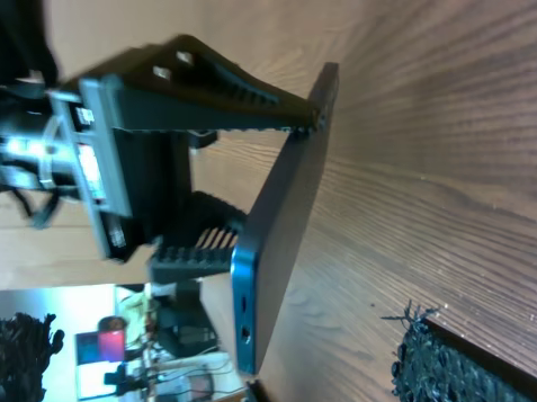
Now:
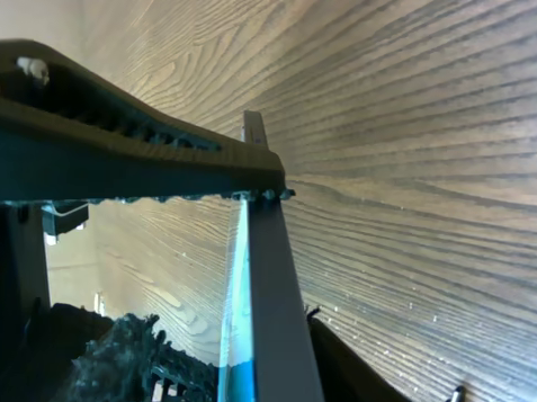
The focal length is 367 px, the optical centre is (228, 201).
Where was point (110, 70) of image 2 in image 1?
[233, 47]
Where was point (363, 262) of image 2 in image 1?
[483, 267]
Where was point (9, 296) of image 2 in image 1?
moved
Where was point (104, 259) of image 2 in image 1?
hidden
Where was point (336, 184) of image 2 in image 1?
[465, 188]
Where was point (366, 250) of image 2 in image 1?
[489, 256]
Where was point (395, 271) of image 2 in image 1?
[519, 282]
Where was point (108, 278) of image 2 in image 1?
hidden
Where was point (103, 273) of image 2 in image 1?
hidden
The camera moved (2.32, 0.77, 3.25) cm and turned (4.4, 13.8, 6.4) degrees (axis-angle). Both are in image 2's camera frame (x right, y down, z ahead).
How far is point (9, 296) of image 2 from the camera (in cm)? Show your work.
Match in image 1: it moved, so can't triangulate
Depth by eye ≈ 11.7 cm
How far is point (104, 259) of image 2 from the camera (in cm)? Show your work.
Match in image 1: hidden, so can't triangulate
Depth by eye ≈ 80.3 cm
